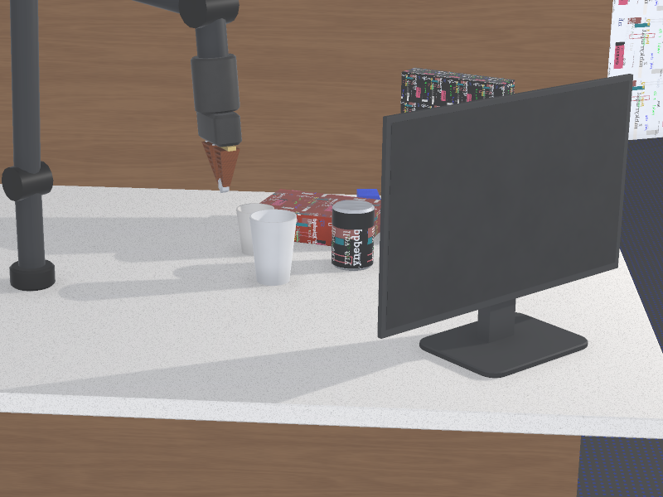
In this image, which is closer: the can near 352,234 or the monitor near 500,216?
A: the monitor B: the can
A
Tell me the distance between the cup near 273,244 and the monitor near 500,216.
A: 0.46 m B: 0.94 m
A
Guess how far point 328,241 is from the lens.
A: 2.64 m B: 1.79 m
A
What is the distance between the camera and the cup near 273,244?
A: 8.20 m B: 2.40 m C: 4.43 m D: 1.30 m
B
What is the direct line distance between point 21,7 and point 418,325?
A: 0.80 m B: 0.51 m C: 0.33 m D: 0.21 m
A
what is distance of point 21,7 to the camera
A: 2.24 m B: 1.51 m
A
